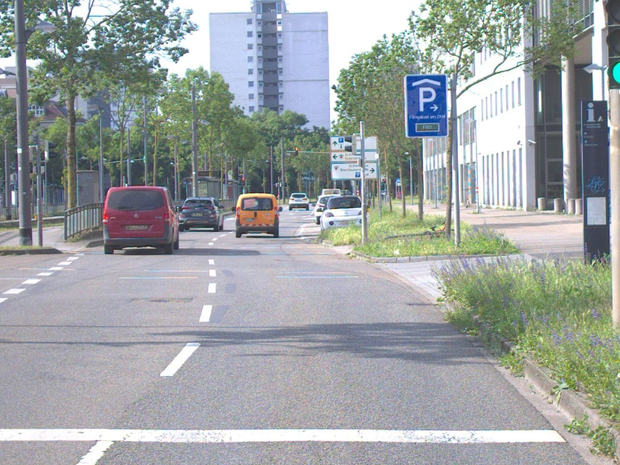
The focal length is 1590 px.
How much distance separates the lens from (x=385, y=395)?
483 inches

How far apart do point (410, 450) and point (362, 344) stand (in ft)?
22.4

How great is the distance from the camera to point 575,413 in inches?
442

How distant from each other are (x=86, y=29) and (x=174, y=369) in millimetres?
38691

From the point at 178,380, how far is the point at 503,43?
94.1ft

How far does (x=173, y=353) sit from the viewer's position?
1550cm

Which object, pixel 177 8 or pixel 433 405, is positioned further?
pixel 177 8

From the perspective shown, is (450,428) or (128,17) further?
(128,17)

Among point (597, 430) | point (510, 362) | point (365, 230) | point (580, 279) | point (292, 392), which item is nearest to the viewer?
point (597, 430)

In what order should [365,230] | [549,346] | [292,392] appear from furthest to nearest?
[365,230] > [549,346] > [292,392]

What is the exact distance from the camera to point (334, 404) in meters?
11.7

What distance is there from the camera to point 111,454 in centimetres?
954

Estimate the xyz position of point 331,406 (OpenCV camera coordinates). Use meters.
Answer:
(0.15, 1.25, 11.52)

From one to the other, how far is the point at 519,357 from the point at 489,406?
276 centimetres

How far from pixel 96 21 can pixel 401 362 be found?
45563 millimetres

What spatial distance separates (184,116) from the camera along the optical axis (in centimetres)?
7991

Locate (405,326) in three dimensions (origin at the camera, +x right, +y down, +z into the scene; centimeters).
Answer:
(113, 110, 1875)

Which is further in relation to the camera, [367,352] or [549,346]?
[367,352]

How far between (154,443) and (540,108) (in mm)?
67993

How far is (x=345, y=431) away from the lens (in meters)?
10.4

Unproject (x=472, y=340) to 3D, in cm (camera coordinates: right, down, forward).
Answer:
(173, 114, 1686)

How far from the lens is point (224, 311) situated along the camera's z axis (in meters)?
21.1

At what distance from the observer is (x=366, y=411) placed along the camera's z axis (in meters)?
11.3
